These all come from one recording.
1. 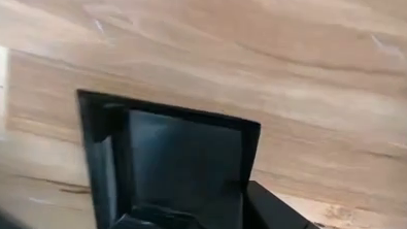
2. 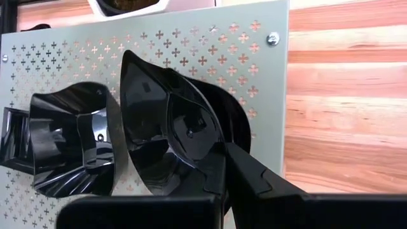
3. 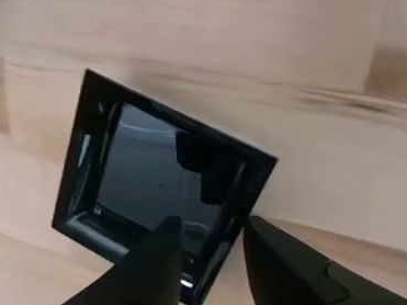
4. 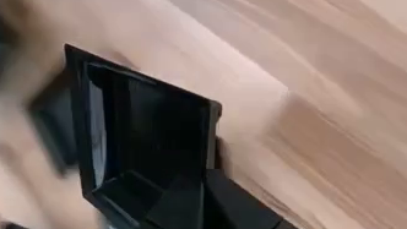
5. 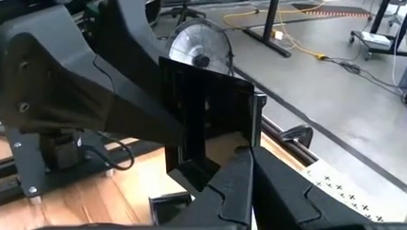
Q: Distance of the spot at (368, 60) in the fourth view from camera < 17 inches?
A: Yes.
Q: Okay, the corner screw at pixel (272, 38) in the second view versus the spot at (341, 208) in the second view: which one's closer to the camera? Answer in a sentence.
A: The spot at (341, 208) in the second view is closest.
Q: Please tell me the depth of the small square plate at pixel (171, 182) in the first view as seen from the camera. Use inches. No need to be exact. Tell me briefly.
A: Looks like 5 inches.
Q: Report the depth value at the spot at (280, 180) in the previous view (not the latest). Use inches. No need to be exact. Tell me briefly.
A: Somewhere near 8 inches.
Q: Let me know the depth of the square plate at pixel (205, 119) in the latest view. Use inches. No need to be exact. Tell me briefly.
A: Depth: 5 inches.
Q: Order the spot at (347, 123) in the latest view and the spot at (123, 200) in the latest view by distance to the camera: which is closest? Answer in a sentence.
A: The spot at (123, 200) in the latest view is nearer the lens.
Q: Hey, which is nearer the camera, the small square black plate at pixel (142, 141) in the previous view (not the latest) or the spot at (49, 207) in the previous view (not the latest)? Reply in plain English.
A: The small square black plate at pixel (142, 141) in the previous view (not the latest), I think.
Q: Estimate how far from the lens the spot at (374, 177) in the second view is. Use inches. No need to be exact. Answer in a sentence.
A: The depth is 10 inches.
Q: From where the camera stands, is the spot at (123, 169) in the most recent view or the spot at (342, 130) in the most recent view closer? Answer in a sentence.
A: The spot at (123, 169) in the most recent view is in front.
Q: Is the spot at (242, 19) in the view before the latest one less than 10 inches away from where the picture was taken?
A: Yes.
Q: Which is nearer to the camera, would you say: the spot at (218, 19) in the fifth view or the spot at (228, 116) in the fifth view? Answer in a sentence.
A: The spot at (228, 116) in the fifth view is nearer.
